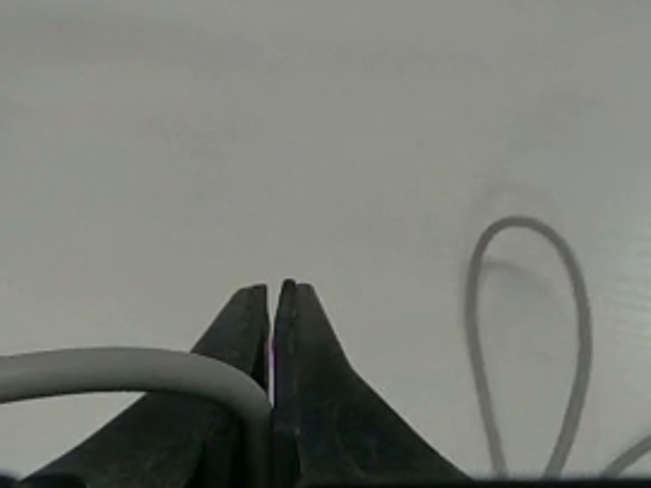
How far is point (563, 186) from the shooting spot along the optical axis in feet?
1.23

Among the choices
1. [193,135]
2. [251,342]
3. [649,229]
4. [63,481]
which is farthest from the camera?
[193,135]

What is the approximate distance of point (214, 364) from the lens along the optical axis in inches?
4.25

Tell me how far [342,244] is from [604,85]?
124 mm

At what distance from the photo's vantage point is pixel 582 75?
15.09 inches

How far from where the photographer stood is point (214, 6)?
17.61 inches

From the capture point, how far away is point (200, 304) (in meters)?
0.41

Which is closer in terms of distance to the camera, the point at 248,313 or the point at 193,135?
the point at 248,313

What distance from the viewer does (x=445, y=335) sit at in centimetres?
37.3

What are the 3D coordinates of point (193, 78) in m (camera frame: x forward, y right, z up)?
(0.440, -0.062, 0.078)

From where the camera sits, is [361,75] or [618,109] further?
[361,75]

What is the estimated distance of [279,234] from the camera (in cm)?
40.5

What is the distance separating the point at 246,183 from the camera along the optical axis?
0.42 m

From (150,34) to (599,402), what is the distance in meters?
0.27

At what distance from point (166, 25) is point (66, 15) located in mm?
60

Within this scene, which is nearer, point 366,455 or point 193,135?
point 366,455

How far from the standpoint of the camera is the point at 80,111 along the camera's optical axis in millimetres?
455

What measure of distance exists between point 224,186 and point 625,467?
0.654ft

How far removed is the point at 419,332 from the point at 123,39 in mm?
208

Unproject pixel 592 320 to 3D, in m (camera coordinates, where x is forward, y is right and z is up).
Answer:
(0.357, 0.099, -0.028)

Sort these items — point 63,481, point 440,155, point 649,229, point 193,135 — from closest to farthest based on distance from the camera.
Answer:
point 63,481
point 649,229
point 440,155
point 193,135

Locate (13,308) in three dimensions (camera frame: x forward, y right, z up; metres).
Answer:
(0.436, -0.144, -0.030)

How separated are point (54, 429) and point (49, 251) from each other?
0.266 feet
